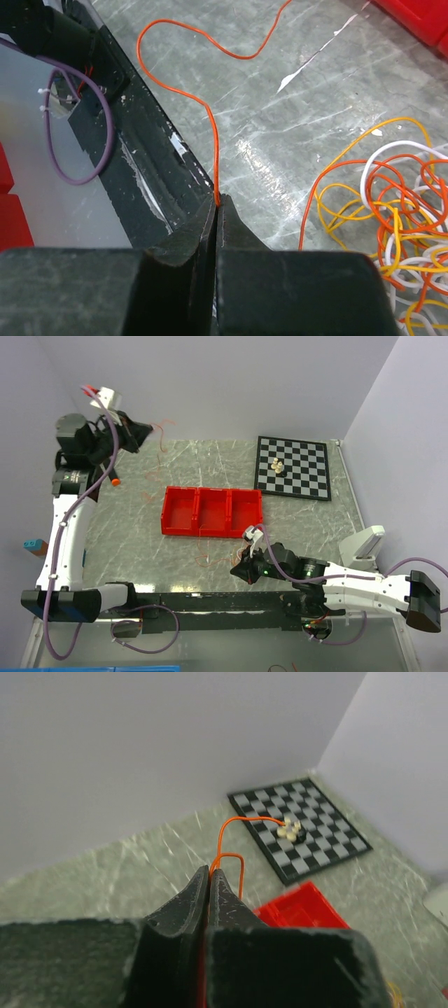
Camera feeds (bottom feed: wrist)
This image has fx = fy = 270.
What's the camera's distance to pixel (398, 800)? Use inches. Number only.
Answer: 31.6
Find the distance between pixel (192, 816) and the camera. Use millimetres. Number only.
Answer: 752
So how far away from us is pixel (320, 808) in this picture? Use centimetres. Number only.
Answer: 83.6
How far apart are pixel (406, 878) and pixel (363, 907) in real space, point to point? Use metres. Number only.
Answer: 0.190
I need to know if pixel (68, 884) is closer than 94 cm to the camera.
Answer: yep
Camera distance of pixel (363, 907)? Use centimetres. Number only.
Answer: 66.9
